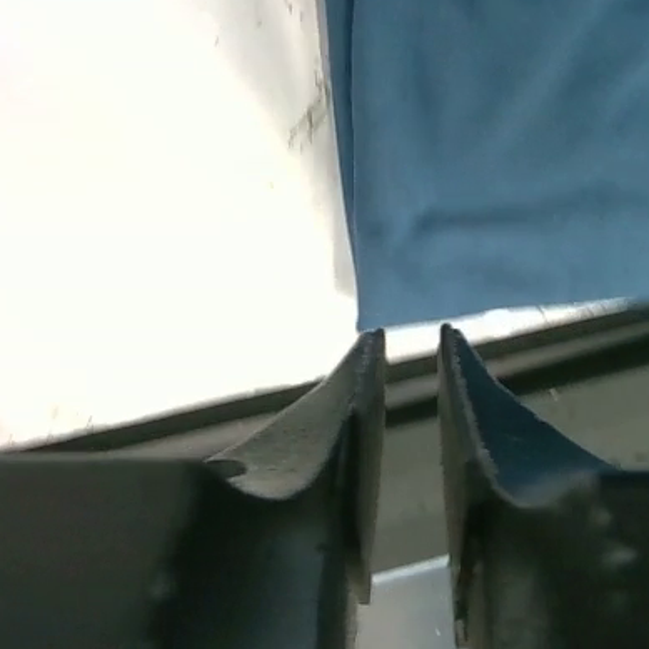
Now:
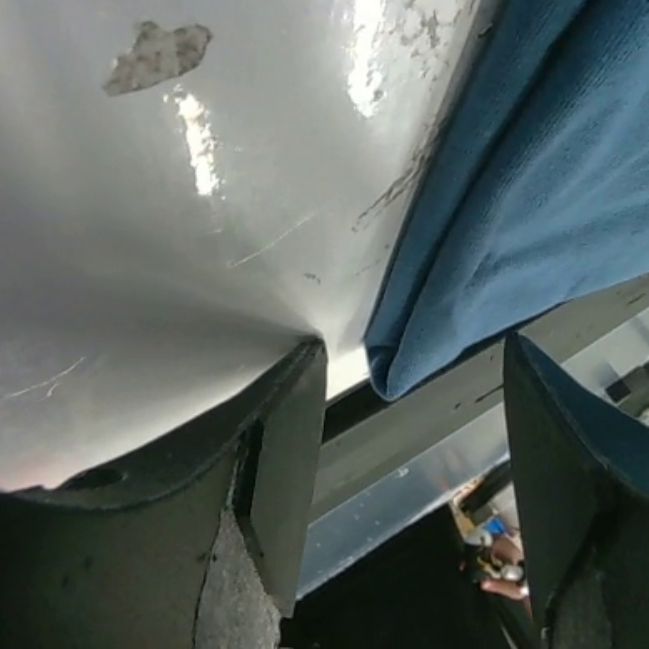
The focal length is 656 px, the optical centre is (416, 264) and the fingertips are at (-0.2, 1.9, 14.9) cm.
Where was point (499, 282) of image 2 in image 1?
[456, 245]
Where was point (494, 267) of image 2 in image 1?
[436, 223]
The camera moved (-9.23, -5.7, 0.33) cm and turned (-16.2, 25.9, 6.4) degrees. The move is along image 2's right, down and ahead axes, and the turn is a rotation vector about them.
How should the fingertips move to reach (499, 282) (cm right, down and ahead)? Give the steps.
In image 1: (456, 245)
Lens distortion: small
Corrected for the turn = (456, 245) rotated by (16.2, -25.9, -6.4) degrees = (123, 53)
Shift in x = 123 - 499 = -376 px
Pixels from centre = 123 - 416 = -293 px
Depth = (focal length · move right - pixels from centre · move ahead) / shift = (656 · (-9.23) - (-293) · 0.33) / (-376) = (-6054.88 - (-96.69)) / (-376) = -5958.19 / (-376) = 15.8 cm
Right of the camera = (x - centre x) · depth / focal length = (499 - 416) · 15.8 / 656 = 2.0 cm
Down from the camera = (y - centre y) · depth / focal length = (282 - 264) · 15.8 / 656 = 0.4 cm
From the fingertips = (right, down, depth) - fingertips = (2.0, 0.4, 15.8) - (-0.2, 1.9, 14.9) = (2.2, -1.5, 0.9) cm
Between the fingers? no
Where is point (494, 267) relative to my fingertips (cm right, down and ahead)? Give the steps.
In image 1: (436, 223)
Lens distortion: small
Corrected for the turn = (436, 223) rotated by (16.2, -25.9, -6.4) degrees = (93, 27)
Shift in x = 93 - 494 = -401 px
Pixels from centre = 93 - 416 = -323 px
Depth = (focal length · move right - pixels from centre · move ahead) / shift = (656 · (-9.23) - (-323) · 0.33) / (-401) = (-6054.88 - (-106.59)) / (-401) = -5948.29 / (-401) = 14.8 cm
Right of the camera = (x - centre x) · depth / focal length = (494 - 416) · 14.8 / 656 = 1.8 cm
Down from the camera = (y - centre y) · depth / focal length = (267 - 264) · 14.8 / 656 = 0.1 cm
From the fingertips = (right, down, depth) - fingertips = (1.8, 0.1, 14.8) - (-0.2, 1.9, 14.9) = (2.0, -1.8, -0.1) cm
Between the fingers? maybe
